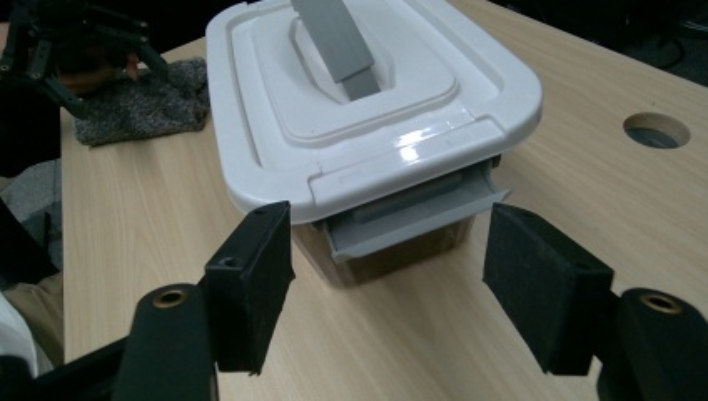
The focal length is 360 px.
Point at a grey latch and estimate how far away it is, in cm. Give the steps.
Pixel: (338, 39)
Endpoints: (321, 53), (360, 32)
Size in pixels = √((360 − 321)² + (53 − 32)²) = 44 px
Real size ≈ 2.5 cm
Distance = focal length × real size ÷ size in pixels = 360 × 2.5 ÷ 44 = 20.5 cm
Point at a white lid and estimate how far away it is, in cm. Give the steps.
Pixel: (321, 151)
Endpoints: (214, 121), (534, 75)
Size in pixels = √((534 − 214)² + (121 − 75)²) = 323 px
Real size ≈ 17.5 cm
Distance = focal length × real size ÷ size in pixels = 360 × 17.5 ÷ 323 = 19.5 cm
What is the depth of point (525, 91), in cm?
18.5
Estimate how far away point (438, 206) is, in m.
0.180
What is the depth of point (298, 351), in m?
0.250
